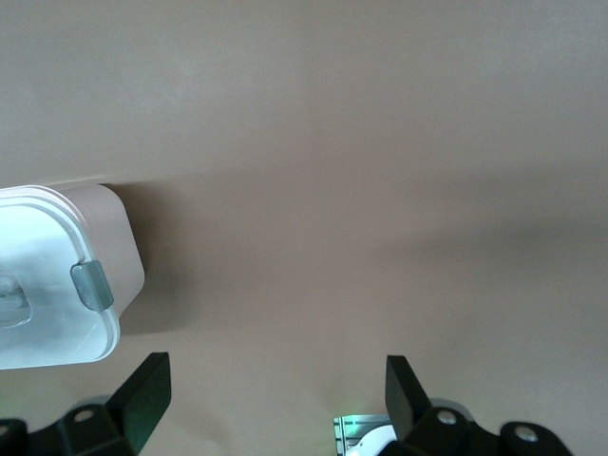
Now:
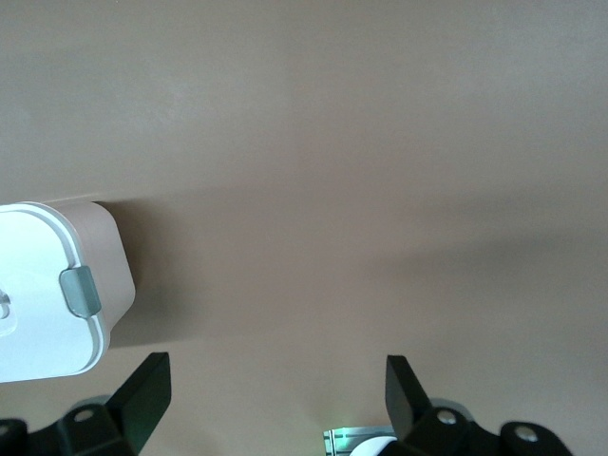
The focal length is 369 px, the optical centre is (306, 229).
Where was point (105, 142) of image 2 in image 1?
[112, 121]
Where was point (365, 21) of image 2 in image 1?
out of view
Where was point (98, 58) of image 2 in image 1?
[102, 32]
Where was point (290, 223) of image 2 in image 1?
[303, 209]
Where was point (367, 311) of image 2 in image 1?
[381, 300]
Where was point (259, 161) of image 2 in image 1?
[272, 143]
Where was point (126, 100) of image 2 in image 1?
[133, 77]
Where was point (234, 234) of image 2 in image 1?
[245, 219]
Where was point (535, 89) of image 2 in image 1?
[573, 67]
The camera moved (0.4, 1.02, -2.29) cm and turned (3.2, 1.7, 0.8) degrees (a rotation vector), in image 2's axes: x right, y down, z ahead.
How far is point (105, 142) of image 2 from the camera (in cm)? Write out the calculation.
Match in image 1: (112, 121)
Lens distortion: small
Corrected for the turn = (112, 121) rotated by (-3.2, -1.7, -0.8) degrees = (99, 144)
Shift in x = 99 - 105 = -6 px, too small to triangulate
Depth by eye ≈ 56.3 cm
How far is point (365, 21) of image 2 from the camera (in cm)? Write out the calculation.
Match in image 1: out of view, so can't triangulate
Depth by eye ≈ 50.4 cm
